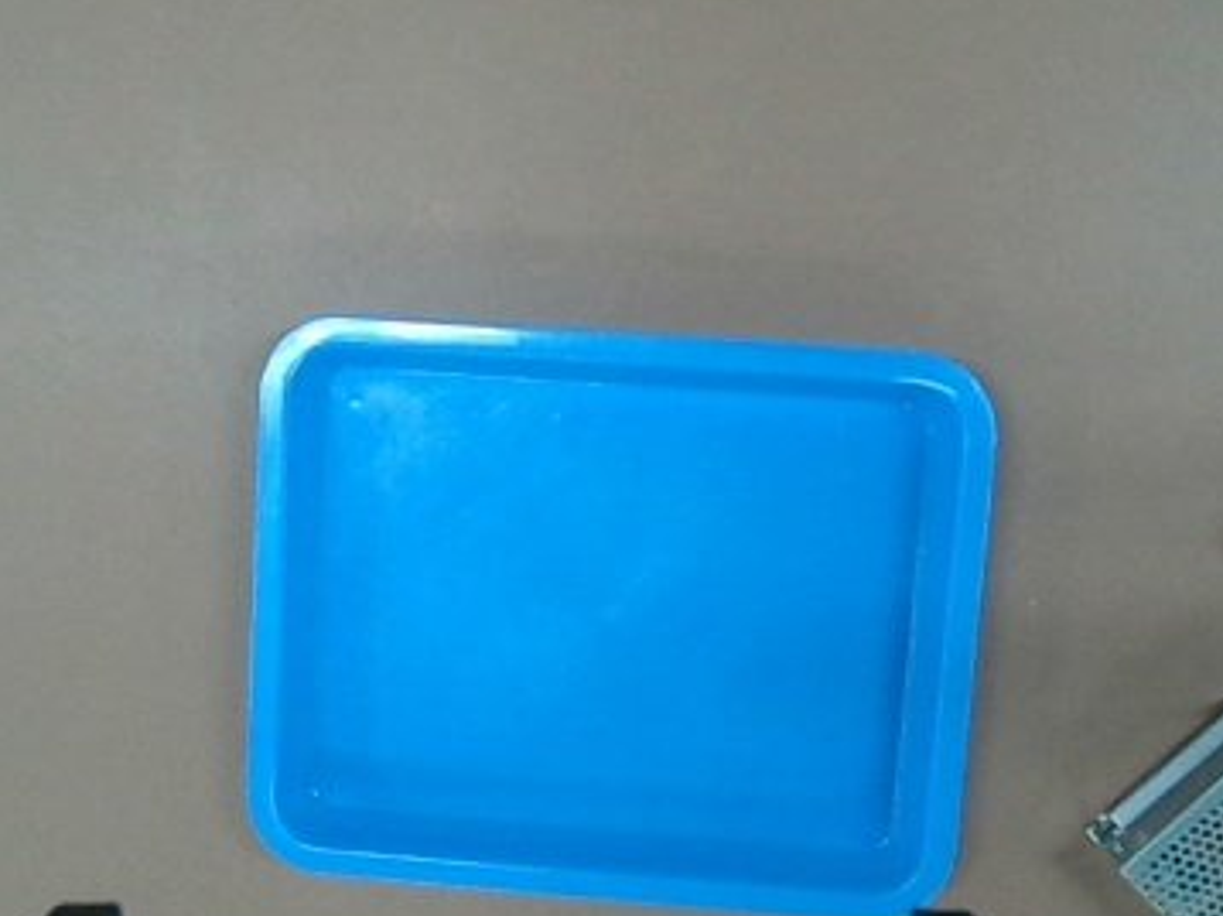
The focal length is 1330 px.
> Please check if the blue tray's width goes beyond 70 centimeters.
No.
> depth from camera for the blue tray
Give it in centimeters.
63.9
